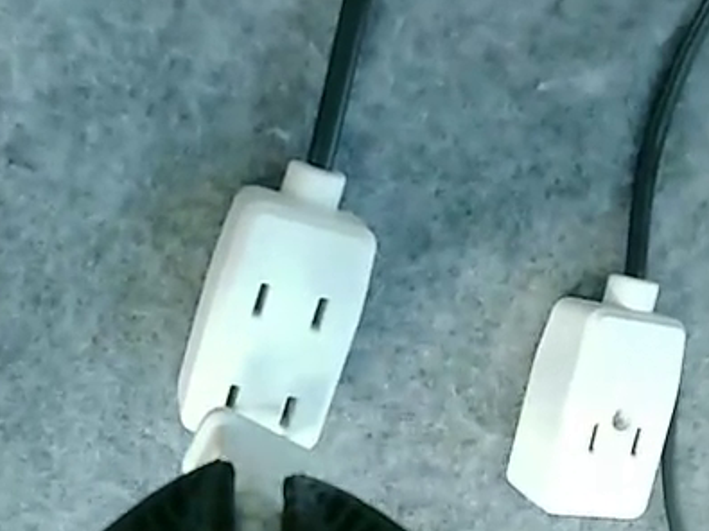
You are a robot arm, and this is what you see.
the plug located at (600, 397) grasp width (mm): 33
the plug located at (600, 397) depth (mm): 185
the plug located at (600, 397) span (mm): 57
